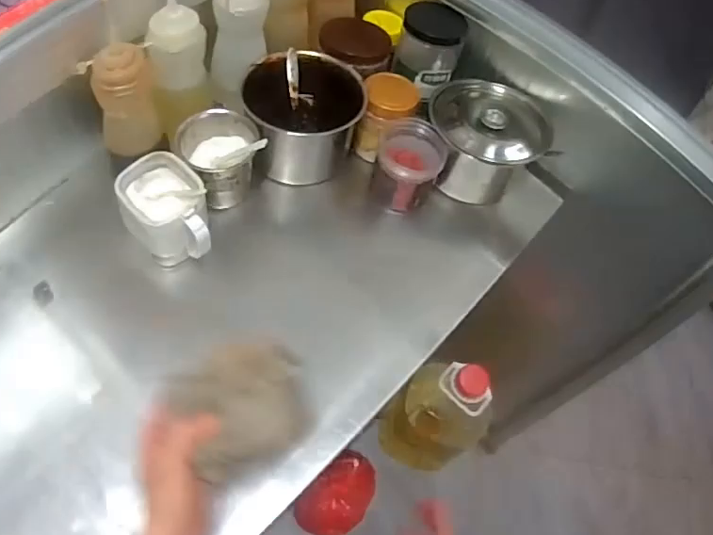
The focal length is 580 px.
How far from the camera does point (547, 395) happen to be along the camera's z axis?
146.0cm

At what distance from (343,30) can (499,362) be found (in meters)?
0.919

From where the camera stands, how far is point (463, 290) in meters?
0.853

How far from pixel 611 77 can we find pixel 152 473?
665mm

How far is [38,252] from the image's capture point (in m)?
0.648

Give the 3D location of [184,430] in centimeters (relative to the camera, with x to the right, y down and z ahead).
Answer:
(-11.9, 11.1, 37.6)

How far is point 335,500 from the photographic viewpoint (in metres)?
1.246

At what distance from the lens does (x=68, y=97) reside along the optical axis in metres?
0.590

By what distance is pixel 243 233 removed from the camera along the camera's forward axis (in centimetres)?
75.4

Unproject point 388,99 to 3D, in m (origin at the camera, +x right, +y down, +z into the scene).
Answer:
(0.043, -0.215, 0.718)

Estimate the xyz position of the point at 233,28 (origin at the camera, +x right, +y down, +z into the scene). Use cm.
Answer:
(-13.8, -28.6, 63.4)

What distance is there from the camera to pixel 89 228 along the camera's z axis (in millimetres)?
680

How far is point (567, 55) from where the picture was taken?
66.4 centimetres

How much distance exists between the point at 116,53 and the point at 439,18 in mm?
403

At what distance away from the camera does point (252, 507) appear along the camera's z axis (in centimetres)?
58.9
